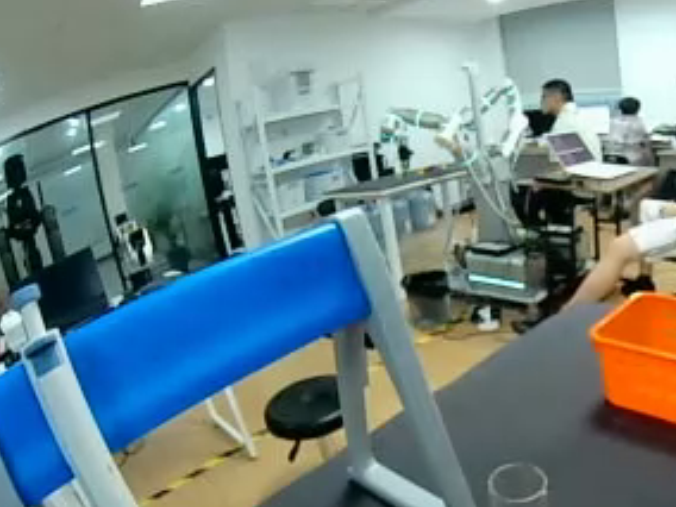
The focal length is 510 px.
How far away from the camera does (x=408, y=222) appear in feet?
16.864

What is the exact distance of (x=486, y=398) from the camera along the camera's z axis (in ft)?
1.843

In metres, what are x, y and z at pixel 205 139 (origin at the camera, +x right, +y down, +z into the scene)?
(-1.633, -1.395, 5.848)

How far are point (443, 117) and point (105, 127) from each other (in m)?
4.142

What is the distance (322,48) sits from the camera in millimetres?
5010

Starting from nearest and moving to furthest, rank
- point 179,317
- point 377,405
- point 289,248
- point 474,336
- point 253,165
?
1. point 179,317
2. point 289,248
3. point 377,405
4. point 474,336
5. point 253,165

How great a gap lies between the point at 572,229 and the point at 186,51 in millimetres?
4578

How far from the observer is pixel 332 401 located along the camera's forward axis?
1.453m

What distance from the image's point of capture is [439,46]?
5.703 m

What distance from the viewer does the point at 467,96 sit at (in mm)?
5964

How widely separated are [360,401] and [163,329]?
22.1cm

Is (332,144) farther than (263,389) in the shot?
Yes

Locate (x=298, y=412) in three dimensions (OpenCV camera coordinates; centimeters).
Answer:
(-12.7, 45.3, 143.2)

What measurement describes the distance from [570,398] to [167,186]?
18.940ft

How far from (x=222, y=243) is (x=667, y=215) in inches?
199.01

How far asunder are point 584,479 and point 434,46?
5998 mm

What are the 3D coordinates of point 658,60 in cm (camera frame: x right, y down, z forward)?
(314.5, -230.6, 440.8)

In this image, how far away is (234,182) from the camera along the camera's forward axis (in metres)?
5.019

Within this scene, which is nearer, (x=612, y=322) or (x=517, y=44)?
(x=612, y=322)

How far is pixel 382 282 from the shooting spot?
351 millimetres

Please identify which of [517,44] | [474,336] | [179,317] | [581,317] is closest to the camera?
[179,317]

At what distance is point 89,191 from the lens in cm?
520.8

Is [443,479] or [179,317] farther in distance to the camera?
[443,479]
